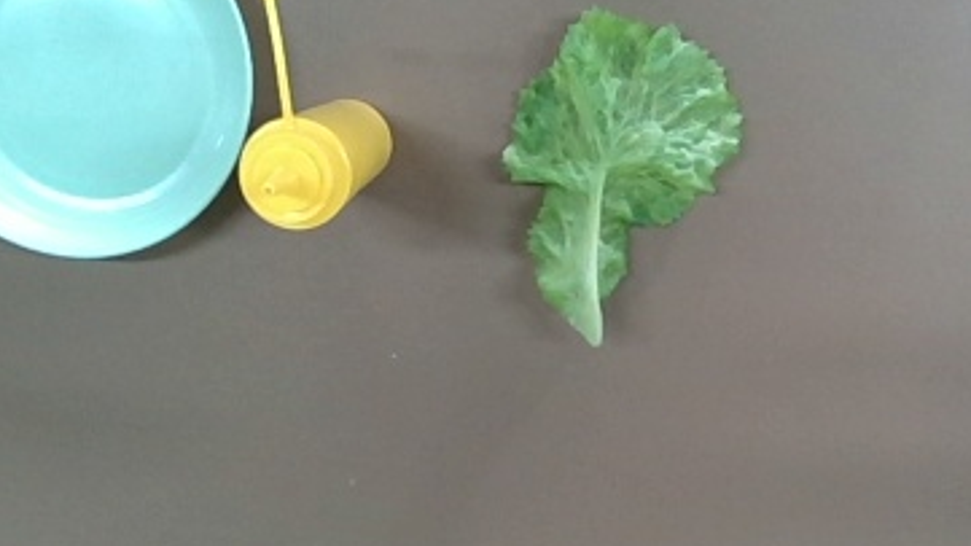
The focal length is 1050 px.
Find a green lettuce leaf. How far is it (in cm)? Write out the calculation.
Position in the image: (625, 133)
Edge pixels: (532, 257), (690, 42)
Size in the image = sqrt((690 - 532)^2 + (257 - 42)^2) = 267 px
Actual size ≈ 14.1 cm
Depth = focal length * actual size / size in the image = 1050 * 14.1 / 267 = 55.4 cm
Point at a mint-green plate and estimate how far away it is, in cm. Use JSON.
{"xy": [63, 39], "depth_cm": 56.3}
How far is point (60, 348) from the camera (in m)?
0.608
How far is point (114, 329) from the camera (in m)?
0.604
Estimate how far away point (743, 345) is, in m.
0.594
